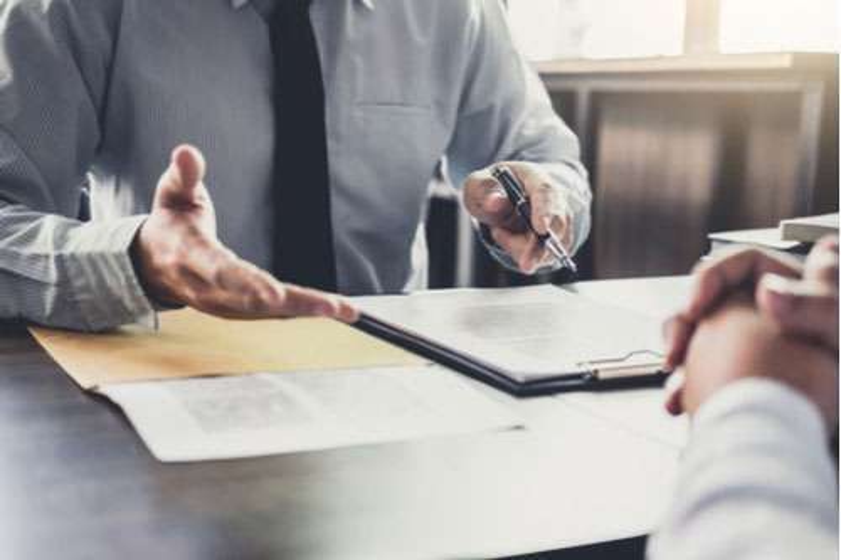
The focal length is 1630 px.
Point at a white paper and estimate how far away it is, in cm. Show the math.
Position in the image: (301, 412)
Opposite edges: (106, 396), (517, 416)
Size in the image = √((517 - 106)² + (416 - 396)²) = 411 px
Physical size ≈ 28.1 cm
Depth = focal length · physical size / size in the image = 1630 · 28.1 / 411 = 111.4 cm
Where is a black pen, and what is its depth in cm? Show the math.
Position in the image: (527, 216)
Opposite edges: (497, 167), (572, 271)
Size in the image = √((572 - 497)² + (271 - 167)²) = 128 px
Physical size ≈ 12.3 cm
Depth = focal length · physical size / size in the image = 1630 · 12.3 / 128 = 156.6 cm
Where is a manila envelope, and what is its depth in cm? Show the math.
Position in the image: (216, 350)
Opposite edges: (47, 350), (424, 360)
Size in the image = √((424 - 47)² + (360 - 350)²) = 377 px
Physical size ≈ 29.4 cm
Depth = focal length · physical size / size in the image = 1630 · 29.4 / 377 = 127.1 cm
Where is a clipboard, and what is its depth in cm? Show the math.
Position in the image: (544, 385)
Opposite edges: (355, 325), (665, 379)
Size in the image = √((665 - 355)² + (379 - 325)²) = 315 px
Physical size ≈ 23.5 cm
Depth = focal length · physical size / size in the image = 1630 · 23.5 / 315 = 121.6 cm
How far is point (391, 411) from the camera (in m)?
1.12
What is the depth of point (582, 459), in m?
1.05
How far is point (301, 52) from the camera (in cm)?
170.3
